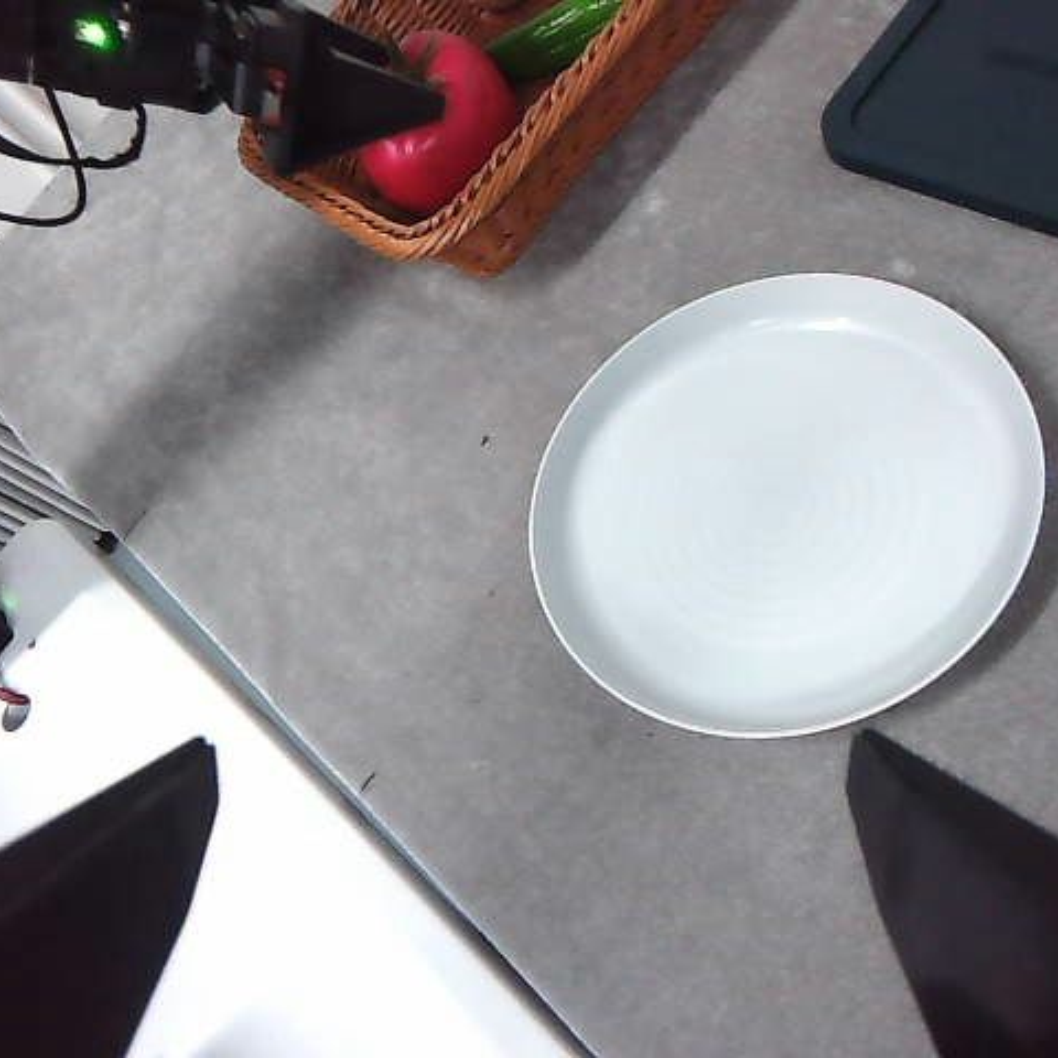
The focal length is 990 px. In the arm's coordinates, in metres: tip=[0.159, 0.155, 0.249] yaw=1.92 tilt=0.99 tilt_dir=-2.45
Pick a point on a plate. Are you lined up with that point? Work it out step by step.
Plate: at (787, 505)
Spot straight below the gripper: (882, 976)
Error right in the image ≈ -0.004 m
Error up in the image ≈ 0.158 m
Image right, in the arm's axes = (cos(yaw), sin(yaw)) = (cos(1.92), sin(1.92)) = (-0.342, 0.940)
Image up, in the arm's axes = (-sin(yaw), cos(yaw)) = (-0.940, -0.342)
Move = error right * image right + error up * image up = -0.004 * (-0.342, 0.940) + 0.158 * (-0.940, -0.342) = (-0.147, -0.058) m
Target = tip + move = (0.159, 0.155) + (-0.147, -0.058) = (0.012, 0.097) m
Length of the move = sqrt((-0.147)^2 + (-0.058)^2) = 0.158 m
Lined up (within 0.02 m)? 0.158 >= 0.02, so no
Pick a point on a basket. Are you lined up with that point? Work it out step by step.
Basket: at (576, 111)
Spot straight below the gripper: (882, 976)
Error right in the image ≈ -0.064 m
Error up in the image ≈ 0.357 m
Image right, in the arm's axes = (cos(yaw), sin(yaw)) = (cos(1.92), sin(1.92)) = (-0.342, 0.940)
Image up, in the arm's axes = (-sin(yaw), cos(yaw)) = (-0.940, -0.342)
Move = error right * image right + error up * image up = -0.064 * (-0.342, 0.940) + 0.357 * (-0.940, -0.342) = (-0.314, -0.182) m
Target = tip + move = (0.159, 0.155) + (-0.314, -0.182) = (-0.155, -0.027) m
Length of the move = sqrt((-0.314)^2 + (-0.182)^2) = 0.363 m
Lined up (within 0.02 m)? 0.363 >= 0.02, so no
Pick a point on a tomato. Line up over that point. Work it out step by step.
Tomato: at (419, 166)
Spot straight below the gripper: (882, 976)
Error right in the image ≈ -0.141 m
Error up in the image ≈ 0.352 m
Image right, in the arm's axes = (cos(yaw), sin(yaw)) = (cos(1.92), sin(1.92)) = (-0.342, 0.940)
Image up, in the arm's axes = (-sin(yaw), cos(yaw)) = (-0.940, -0.342)
Move = error right * image right + error up * image up = -0.141 * (-0.342, 0.940) + 0.352 * (-0.940, -0.342) = (-0.283, -0.253) m
Target = tip + move = (0.159, 0.155) + (-0.283, -0.253) = (-0.124, -0.098) m
Length of the move = sqrt((-0.283)^2 + (-0.253)^2) = 0.380 m
Lined up before moving (within 0.02 m)? 0.380 >= 0.02, so no
